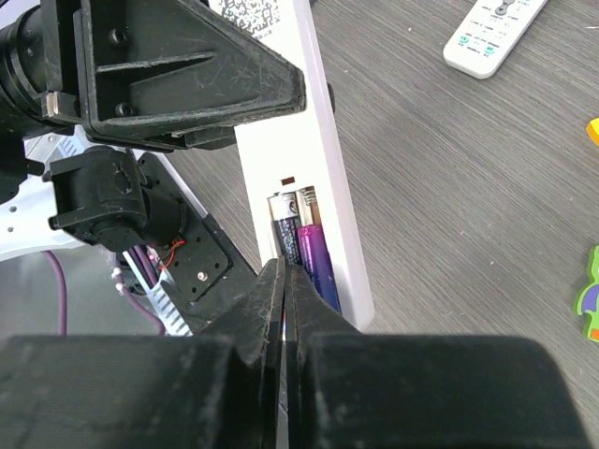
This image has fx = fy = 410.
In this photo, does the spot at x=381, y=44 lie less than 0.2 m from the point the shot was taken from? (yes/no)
no

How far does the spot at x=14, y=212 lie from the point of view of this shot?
about 34.7 cm

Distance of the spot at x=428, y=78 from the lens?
about 38.7 cm

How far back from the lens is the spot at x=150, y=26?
about 15.8 cm

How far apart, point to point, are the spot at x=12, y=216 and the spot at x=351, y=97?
about 33.5 cm

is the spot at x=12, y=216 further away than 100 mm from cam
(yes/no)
yes

